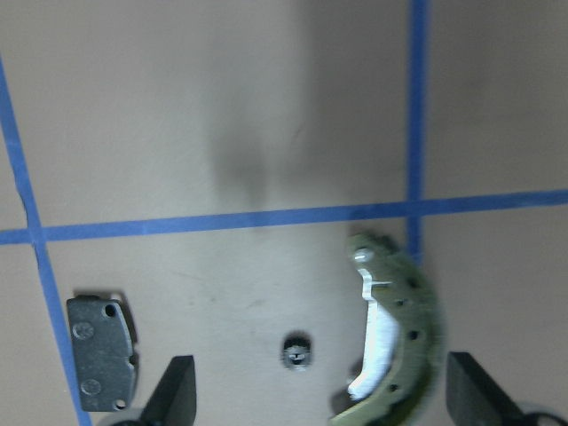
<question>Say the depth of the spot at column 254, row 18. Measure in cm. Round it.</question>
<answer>Approx. 23 centimeters</answer>
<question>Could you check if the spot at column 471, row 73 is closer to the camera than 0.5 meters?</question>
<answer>Yes</answer>
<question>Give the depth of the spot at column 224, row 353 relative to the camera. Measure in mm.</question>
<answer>Approx. 292 millimeters</answer>
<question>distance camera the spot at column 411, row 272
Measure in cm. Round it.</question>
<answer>Approx. 24 centimeters</answer>
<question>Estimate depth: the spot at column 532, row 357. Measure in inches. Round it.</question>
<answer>Approx. 11 inches</answer>
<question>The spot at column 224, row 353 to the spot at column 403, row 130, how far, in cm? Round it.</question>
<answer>Approx. 19 centimeters</answer>
